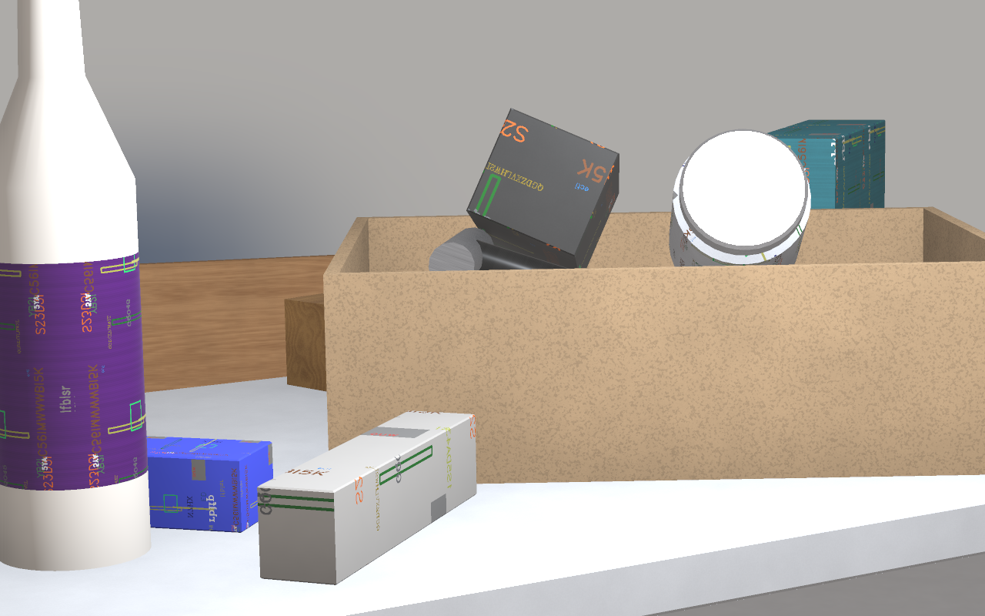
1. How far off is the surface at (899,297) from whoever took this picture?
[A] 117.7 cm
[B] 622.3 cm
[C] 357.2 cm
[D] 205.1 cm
[A] 117.7 cm
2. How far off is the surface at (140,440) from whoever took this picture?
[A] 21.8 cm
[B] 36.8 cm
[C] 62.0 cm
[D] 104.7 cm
[D] 104.7 cm
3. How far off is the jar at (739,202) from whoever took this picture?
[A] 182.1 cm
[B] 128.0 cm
[B] 128.0 cm
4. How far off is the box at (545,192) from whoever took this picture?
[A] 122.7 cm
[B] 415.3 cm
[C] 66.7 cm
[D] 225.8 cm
[A] 122.7 cm
